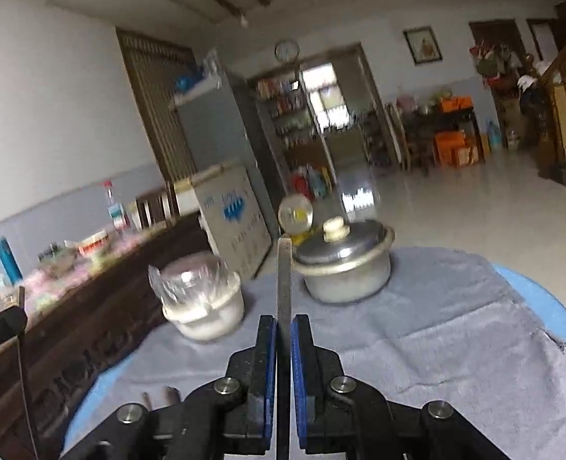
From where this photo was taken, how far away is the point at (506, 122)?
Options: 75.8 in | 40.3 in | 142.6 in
142.6 in

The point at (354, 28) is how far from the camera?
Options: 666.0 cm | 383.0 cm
383.0 cm

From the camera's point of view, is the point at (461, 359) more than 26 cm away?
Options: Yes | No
Yes

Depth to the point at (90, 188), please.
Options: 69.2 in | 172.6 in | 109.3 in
69.2 in

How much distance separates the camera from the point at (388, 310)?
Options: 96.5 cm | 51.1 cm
51.1 cm

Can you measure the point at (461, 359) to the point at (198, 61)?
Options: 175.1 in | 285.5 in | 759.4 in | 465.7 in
175.1 in

